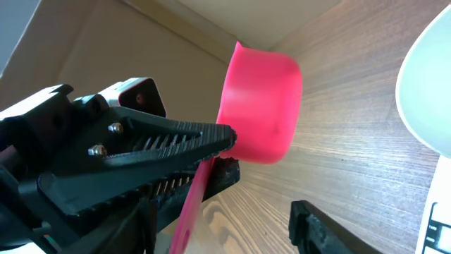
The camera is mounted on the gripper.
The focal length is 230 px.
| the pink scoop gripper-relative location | 2.1 centimetres right, 3.5 centimetres up, 4.2 centimetres forward |
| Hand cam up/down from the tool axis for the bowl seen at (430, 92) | Up |
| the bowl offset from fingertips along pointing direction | 12.2 centimetres |
